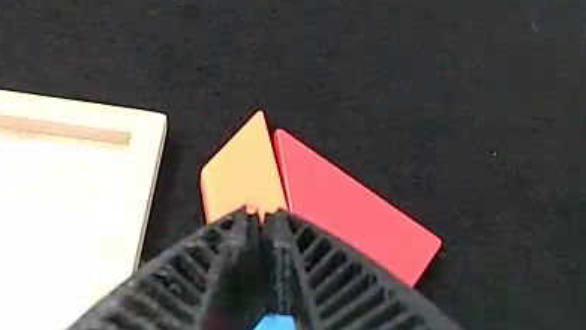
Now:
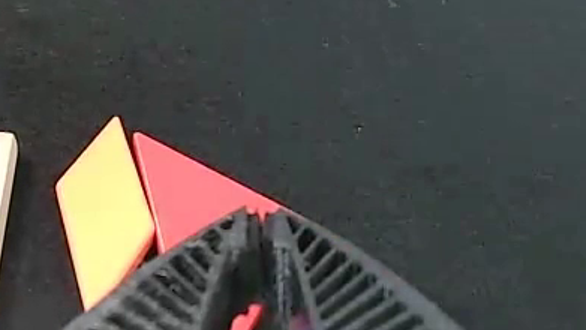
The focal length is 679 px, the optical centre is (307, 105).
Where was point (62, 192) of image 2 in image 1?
[206, 178]
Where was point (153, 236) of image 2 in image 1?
hidden
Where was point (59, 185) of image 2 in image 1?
[204, 170]
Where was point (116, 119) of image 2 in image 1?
[260, 113]
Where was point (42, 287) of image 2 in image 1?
hidden
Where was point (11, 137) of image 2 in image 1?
[163, 118]
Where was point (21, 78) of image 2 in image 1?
[174, 62]
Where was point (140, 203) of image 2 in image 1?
[278, 197]
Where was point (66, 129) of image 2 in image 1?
[212, 117]
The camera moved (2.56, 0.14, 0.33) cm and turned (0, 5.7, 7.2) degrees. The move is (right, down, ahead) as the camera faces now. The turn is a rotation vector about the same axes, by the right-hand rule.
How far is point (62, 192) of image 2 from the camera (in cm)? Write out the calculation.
In image 1: (206, 178)
Lens distortion: small
With the camera's turn undone = (206, 178) rotated by (0, -5.7, -7.2) degrees = (146, 196)
Shift in x = 146 − 62 = 84 px
Pixels from centre = 146 − 307 = -161 px
Depth = (focal length × move right − pixels from centre × move ahead) ÷ shift = (679 × 2.56 − (-161) × 0.33) ÷ 84 = (1738.24 − (-53.13)) ÷ 84 = 1791.37 ÷ 84 = 21.3 cm
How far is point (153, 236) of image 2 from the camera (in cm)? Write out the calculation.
In image 1: hidden, so can't triangulate
Estimated depth ≈ 21.3 cm
